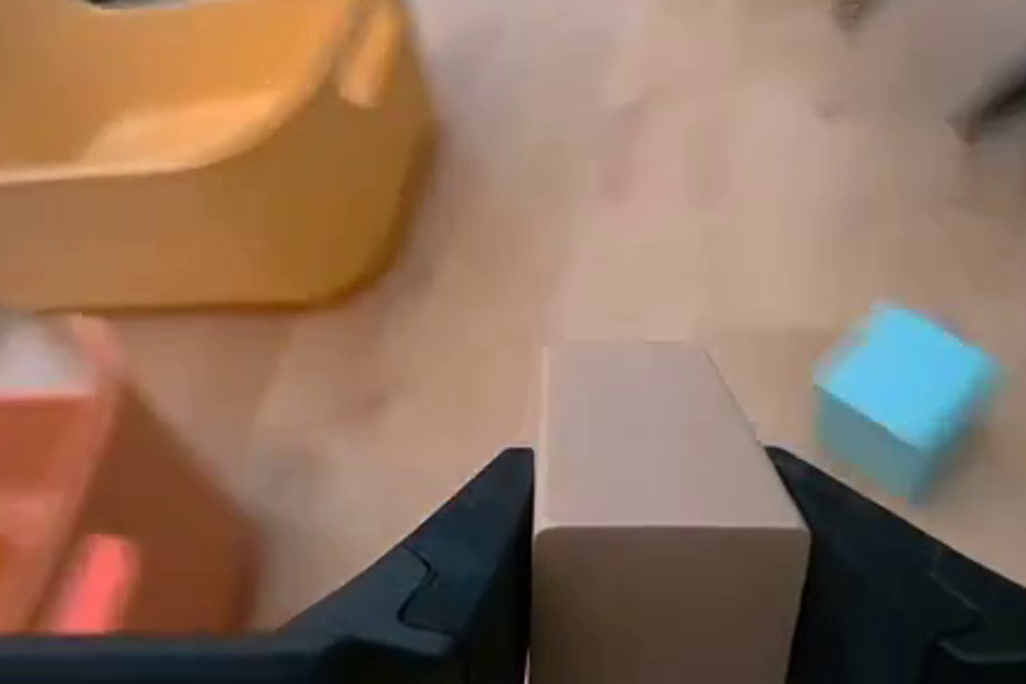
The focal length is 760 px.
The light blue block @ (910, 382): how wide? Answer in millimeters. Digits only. 33
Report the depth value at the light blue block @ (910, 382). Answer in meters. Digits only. 0.17
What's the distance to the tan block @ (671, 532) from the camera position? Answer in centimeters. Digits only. 8
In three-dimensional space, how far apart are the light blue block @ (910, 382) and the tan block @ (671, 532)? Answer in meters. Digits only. 0.11
